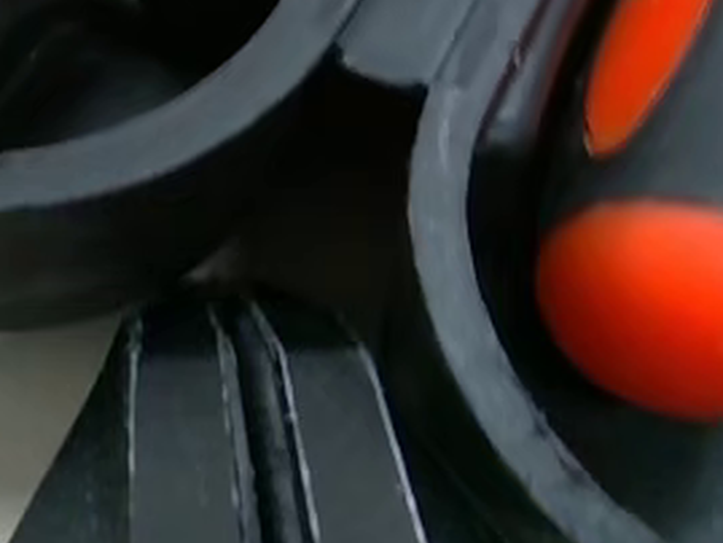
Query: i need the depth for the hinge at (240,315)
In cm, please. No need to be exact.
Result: 8
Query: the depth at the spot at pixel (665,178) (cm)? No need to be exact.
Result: 8
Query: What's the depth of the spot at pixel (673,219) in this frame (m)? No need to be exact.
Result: 0.08
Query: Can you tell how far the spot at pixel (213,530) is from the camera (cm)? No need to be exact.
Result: 6
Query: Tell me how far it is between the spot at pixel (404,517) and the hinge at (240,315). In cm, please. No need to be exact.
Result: 2
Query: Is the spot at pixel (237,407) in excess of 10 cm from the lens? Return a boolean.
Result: false
